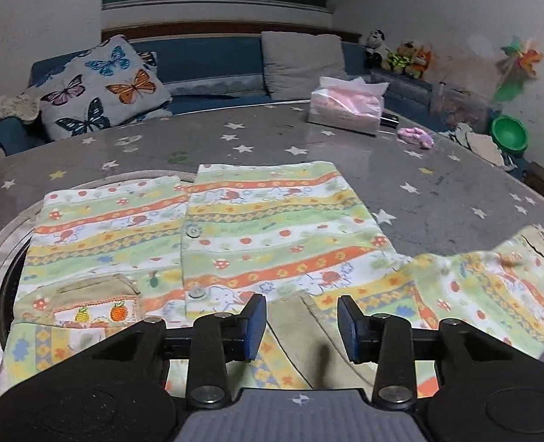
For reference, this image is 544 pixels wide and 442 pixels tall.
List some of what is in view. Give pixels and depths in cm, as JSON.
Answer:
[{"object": "blue sofa", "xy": [213, 64], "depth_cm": 170.4}, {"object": "butterfly-printed cushion", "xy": [101, 87], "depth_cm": 120.1}]

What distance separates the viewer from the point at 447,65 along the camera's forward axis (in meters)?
1.777

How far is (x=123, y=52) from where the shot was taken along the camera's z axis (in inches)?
50.73

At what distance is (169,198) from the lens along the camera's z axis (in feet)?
1.026

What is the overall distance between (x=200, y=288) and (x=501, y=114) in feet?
6.695

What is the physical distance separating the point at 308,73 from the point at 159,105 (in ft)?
3.159

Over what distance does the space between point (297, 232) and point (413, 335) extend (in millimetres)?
189

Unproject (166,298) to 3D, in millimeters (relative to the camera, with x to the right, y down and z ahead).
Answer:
(-74, 53, 210)

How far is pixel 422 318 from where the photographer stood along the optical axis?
0.653ft

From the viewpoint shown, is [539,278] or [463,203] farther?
[463,203]

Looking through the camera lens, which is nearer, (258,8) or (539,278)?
(539,278)

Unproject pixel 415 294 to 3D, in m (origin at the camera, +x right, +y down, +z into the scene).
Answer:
(0.105, 0.054, 0.215)

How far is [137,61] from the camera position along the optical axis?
1327 mm

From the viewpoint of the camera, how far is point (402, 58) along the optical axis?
2.022 metres

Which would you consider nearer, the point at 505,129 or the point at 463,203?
the point at 463,203

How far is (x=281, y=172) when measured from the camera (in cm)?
36.4

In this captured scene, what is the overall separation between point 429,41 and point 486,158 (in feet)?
3.707

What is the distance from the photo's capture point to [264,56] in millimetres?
1804
